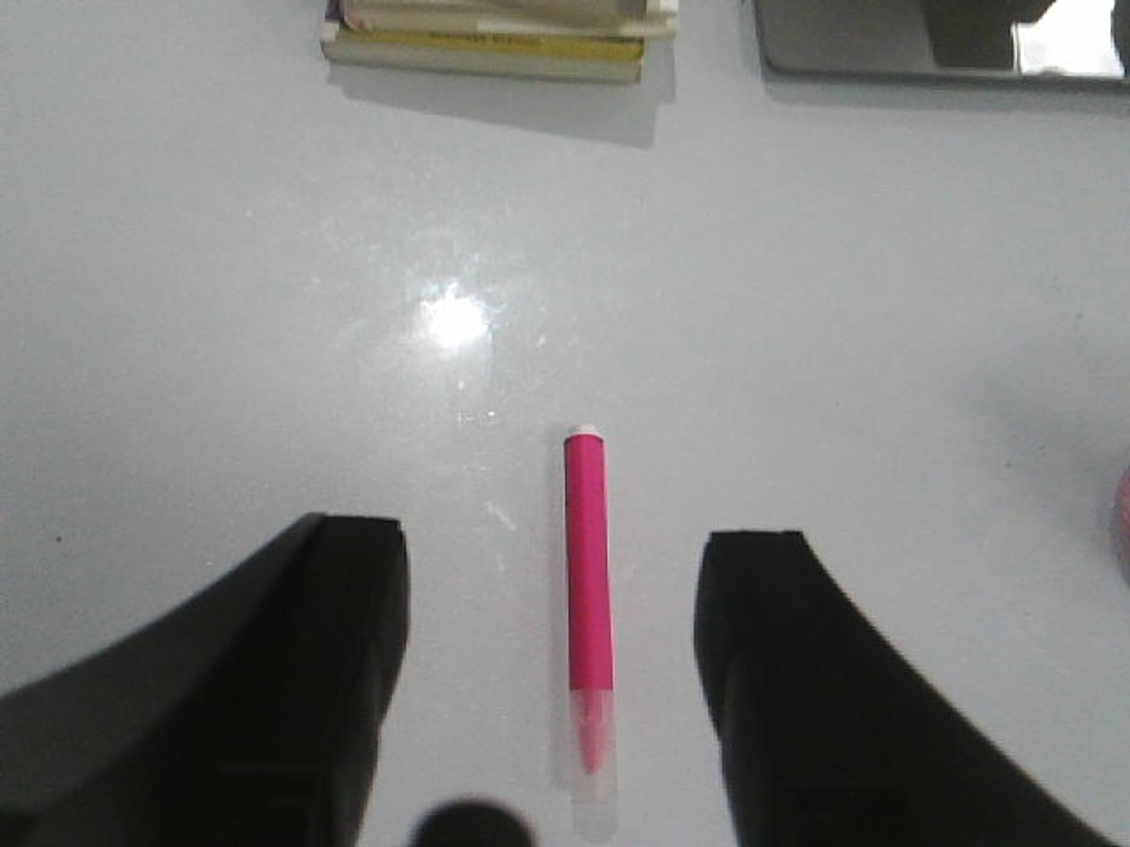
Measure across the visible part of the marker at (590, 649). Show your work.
Actual span ≈ 13.1 cm
Edge pixels: (584, 427), (595, 801)
Span in the image = √((595 - 584)² + (801 - 427)²) = 374 px
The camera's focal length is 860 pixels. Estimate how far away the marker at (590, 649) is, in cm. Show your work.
Distance = focal length × actual span / span in the image = 860 × 13.1 / 374 = 30.1 cm
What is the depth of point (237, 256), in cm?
37.2
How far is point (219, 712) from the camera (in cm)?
7.7
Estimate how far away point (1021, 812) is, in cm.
6.7
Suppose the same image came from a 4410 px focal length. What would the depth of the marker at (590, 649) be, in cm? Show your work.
Distance = focal length × actual span / span in the image = 4410 × 13.1 / 374 = 154.5 cm
